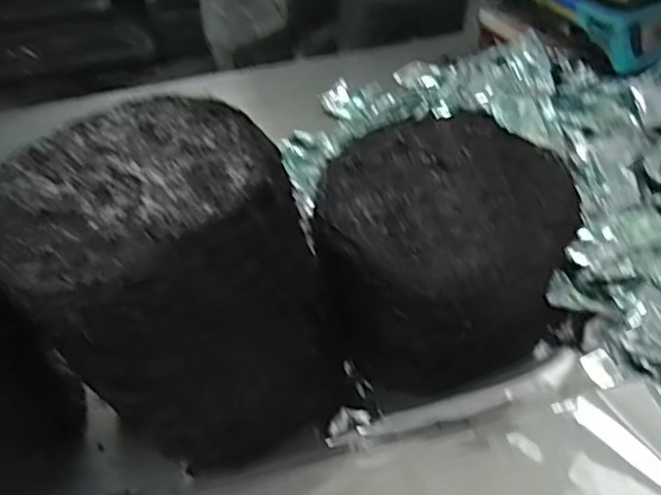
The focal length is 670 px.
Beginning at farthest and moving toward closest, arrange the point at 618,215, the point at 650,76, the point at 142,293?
the point at 650,76 > the point at 618,215 > the point at 142,293

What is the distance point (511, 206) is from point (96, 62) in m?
2.409

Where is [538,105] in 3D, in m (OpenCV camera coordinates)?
(0.237, -0.163, 0.758)

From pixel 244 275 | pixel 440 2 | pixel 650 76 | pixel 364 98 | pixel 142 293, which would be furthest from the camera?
pixel 440 2

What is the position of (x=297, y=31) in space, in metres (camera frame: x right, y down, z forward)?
(-0.092, -0.596, 1.838)

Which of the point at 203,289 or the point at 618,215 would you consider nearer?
the point at 203,289

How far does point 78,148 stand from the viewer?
1.584 ft

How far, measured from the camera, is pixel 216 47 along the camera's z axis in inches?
79.36

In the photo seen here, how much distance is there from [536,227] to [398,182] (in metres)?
0.121

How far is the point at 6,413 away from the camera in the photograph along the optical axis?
495 millimetres

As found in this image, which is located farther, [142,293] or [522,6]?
[522,6]

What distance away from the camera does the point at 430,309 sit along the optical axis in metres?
0.502

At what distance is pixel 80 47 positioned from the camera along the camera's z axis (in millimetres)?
2555

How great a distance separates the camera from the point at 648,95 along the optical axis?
76.3 cm

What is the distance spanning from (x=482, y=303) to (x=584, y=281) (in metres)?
0.184

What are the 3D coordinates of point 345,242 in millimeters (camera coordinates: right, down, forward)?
(12, -4, 525)

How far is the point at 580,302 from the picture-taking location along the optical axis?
60.3 cm

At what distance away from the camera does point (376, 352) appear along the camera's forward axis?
577 millimetres

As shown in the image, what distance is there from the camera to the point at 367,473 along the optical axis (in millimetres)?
509

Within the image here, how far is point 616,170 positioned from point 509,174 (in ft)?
0.662

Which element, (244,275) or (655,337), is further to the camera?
(655,337)

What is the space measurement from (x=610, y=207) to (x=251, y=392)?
42.7 cm

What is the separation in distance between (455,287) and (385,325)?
82 mm
